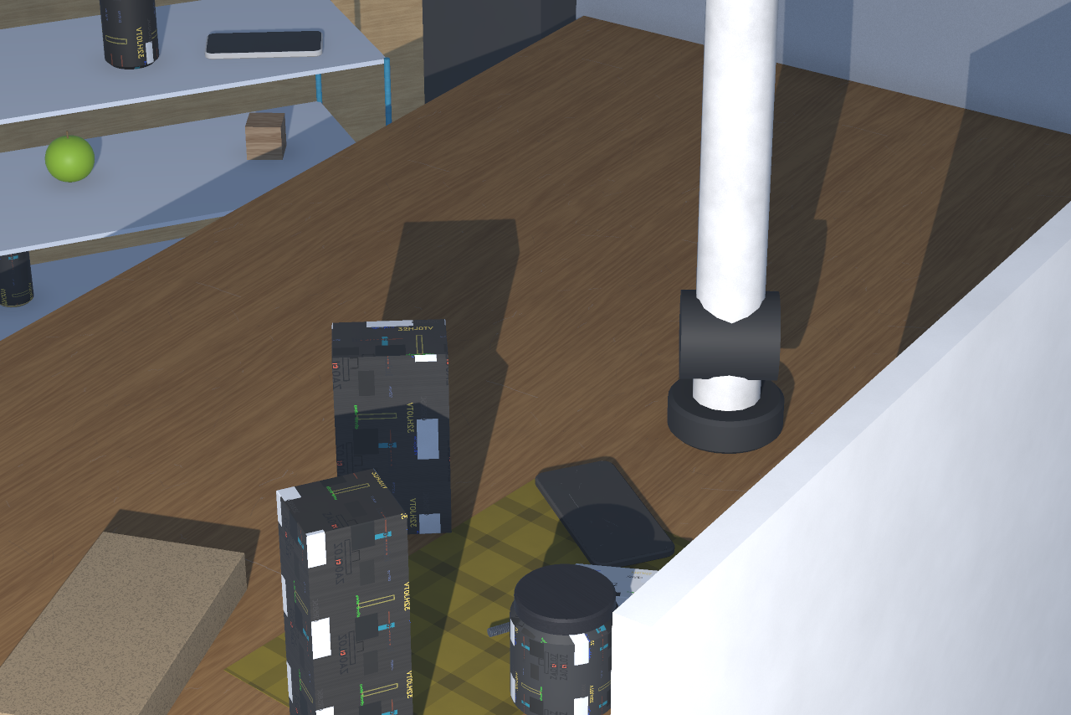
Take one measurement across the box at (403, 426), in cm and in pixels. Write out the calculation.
True size ≈ 9.7 cm
Edges: (334, 429), (448, 425)
Apparent size = √((448 − 334)² + (429 − 425)²) = 114 px
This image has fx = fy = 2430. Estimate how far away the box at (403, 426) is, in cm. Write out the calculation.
Distance = focal length × true size ÷ apparent size = 2430 × 9.7 ÷ 114 = 206.8 cm
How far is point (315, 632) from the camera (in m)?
1.783
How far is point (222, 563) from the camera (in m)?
2.034
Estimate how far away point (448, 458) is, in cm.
210.5
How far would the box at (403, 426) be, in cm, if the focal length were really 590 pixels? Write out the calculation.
Distance = focal length × true size ÷ apparent size = 590 × 9.7 ÷ 114 = 50.2 cm
